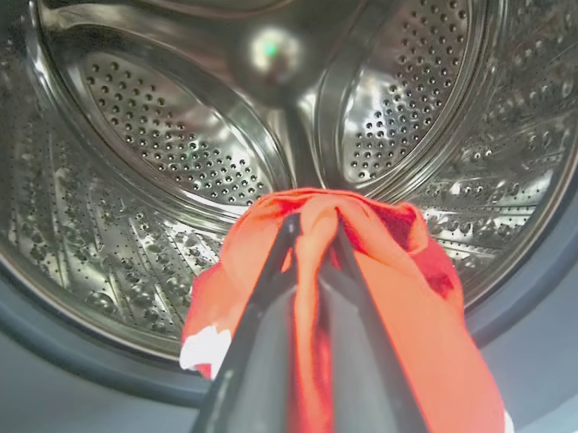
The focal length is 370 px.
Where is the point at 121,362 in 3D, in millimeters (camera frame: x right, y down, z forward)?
(-105, 92, 242)

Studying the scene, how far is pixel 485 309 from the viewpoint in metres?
0.24

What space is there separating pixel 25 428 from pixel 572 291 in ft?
0.91

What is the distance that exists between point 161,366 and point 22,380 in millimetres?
86

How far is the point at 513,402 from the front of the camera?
0.625 ft

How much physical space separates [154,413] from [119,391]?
0.080 feet

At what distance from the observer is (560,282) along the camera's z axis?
0.638 feet

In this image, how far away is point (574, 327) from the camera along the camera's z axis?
178 mm

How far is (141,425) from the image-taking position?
0.22 m

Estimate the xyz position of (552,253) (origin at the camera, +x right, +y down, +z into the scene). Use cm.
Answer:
(15.4, 2.2, 20.5)

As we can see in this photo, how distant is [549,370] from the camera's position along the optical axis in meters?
0.18

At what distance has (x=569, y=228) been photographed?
0.19 m

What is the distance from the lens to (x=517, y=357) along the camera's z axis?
0.20 metres

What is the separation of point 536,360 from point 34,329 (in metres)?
0.27

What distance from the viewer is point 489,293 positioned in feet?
0.79

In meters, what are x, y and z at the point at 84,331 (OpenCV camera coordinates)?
(-0.125, 0.071, 0.238)
